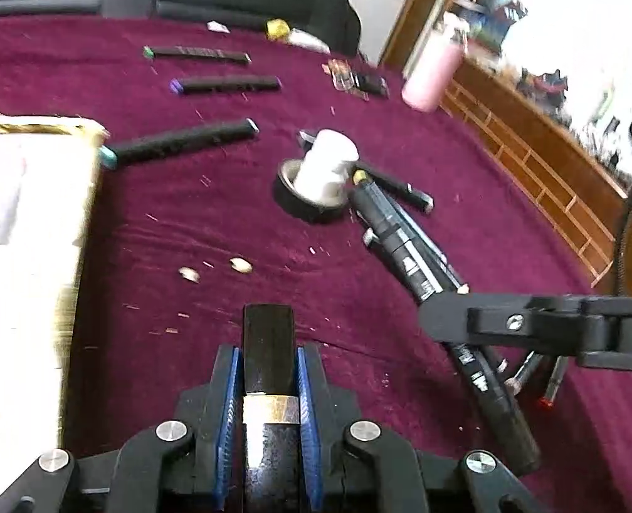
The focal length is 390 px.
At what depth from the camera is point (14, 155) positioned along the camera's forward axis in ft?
0.588

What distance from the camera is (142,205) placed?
235mm

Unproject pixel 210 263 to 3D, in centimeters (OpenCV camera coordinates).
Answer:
(-6.3, 0.4, 22.5)

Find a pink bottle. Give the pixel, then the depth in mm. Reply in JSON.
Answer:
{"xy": [432, 82], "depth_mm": 591}

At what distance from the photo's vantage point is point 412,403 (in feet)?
0.695

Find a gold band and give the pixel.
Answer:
[271, 409]

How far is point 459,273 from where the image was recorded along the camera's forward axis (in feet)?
1.066

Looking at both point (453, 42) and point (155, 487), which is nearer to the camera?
point (155, 487)

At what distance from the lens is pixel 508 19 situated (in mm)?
1057

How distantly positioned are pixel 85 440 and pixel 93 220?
0.450 ft

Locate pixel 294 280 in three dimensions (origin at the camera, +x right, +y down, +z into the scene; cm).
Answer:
(-1.4, 1.5, 24.4)

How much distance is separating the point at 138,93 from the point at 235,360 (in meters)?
0.337

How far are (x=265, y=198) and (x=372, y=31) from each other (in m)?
1.848

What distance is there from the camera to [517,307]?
120 mm

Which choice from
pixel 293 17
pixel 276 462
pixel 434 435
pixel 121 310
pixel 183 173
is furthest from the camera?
pixel 293 17

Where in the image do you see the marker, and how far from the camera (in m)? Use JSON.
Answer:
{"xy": [491, 389], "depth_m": 0.153}

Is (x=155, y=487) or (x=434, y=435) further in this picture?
(x=434, y=435)

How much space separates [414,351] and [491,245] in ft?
0.676

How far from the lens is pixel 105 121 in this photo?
285 millimetres

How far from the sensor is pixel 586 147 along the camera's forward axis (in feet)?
2.749
